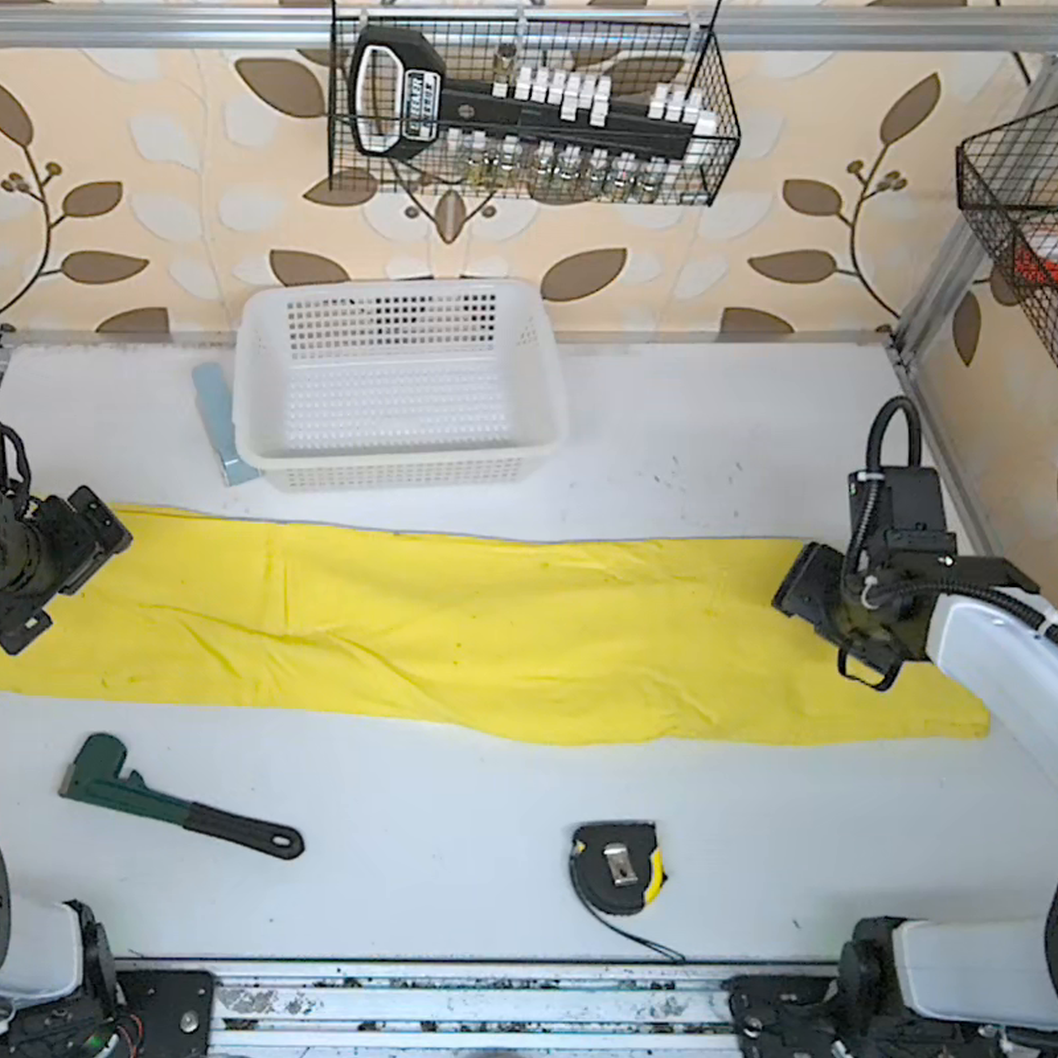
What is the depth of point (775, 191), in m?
1.101
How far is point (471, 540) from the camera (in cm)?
103.0
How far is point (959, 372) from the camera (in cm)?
118.7
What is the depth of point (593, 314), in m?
1.230
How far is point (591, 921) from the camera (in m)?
0.805
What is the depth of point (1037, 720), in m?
0.528
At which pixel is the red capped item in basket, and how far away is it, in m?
(1048, 257), 0.821 m
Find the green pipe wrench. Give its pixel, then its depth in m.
(101, 773), 0.867 m
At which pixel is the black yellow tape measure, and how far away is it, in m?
(619, 869), 0.803 m
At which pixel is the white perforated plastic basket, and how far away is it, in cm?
(335, 384), 119.0 cm
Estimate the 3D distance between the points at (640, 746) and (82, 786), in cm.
50.6
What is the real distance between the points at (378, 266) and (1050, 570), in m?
0.789
